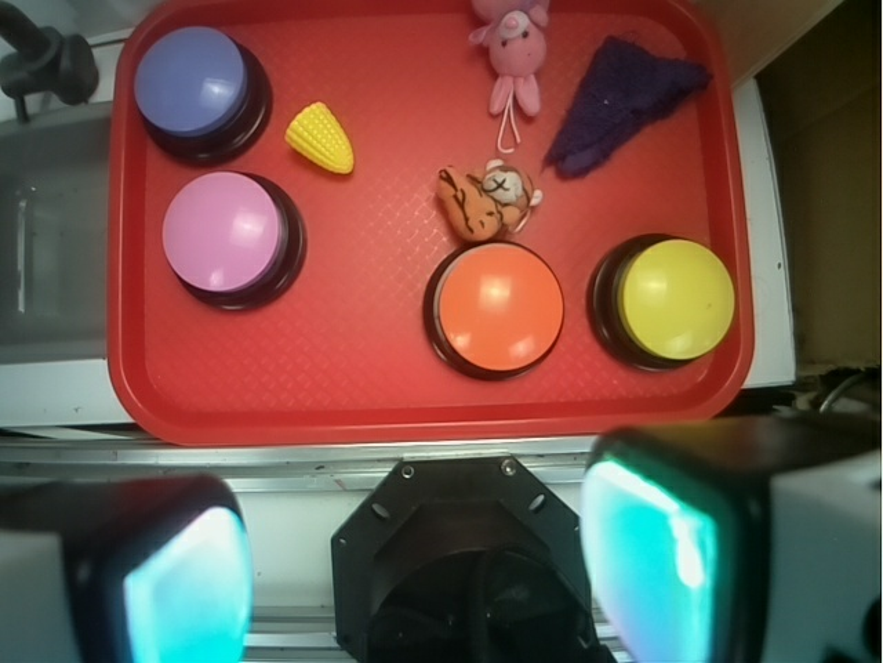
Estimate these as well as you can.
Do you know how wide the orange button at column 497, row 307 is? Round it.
7 cm
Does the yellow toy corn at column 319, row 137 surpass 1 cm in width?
yes
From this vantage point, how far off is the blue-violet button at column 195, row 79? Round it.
26 cm
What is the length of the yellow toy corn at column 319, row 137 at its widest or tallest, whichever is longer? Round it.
5 cm
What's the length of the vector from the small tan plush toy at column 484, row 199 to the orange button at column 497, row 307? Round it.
6 cm
